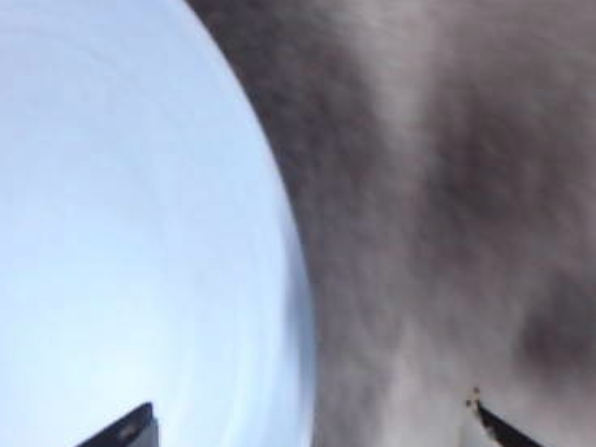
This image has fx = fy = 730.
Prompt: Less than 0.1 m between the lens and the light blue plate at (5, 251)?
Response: no

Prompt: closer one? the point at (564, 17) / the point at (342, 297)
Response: Between the point at (564, 17) and the point at (342, 297), the lens is nearest to the point at (564, 17).

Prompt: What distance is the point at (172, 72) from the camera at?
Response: The image puts the point at (172, 72) at a depth of 0.166 m.

